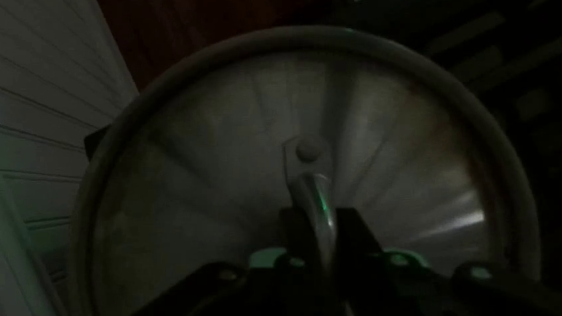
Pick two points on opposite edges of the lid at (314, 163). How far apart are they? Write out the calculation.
True size ≈ 16.5 cm
Edges: (81, 192), (506, 141)
Apparent size = √((506 - 81)² + (192 - 141)²) = 428 px
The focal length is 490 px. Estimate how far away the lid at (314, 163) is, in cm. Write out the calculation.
Depth = focal length · true size / apparent size = 490 · 16.5 / 428 = 18.9 cm
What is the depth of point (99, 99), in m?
0.83
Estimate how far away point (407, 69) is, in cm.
18.6
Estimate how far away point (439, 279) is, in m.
0.12
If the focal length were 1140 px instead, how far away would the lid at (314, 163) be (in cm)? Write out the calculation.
Depth = focal length · true size / apparent size = 1140 · 16.5 / 428 = 43.9 cm
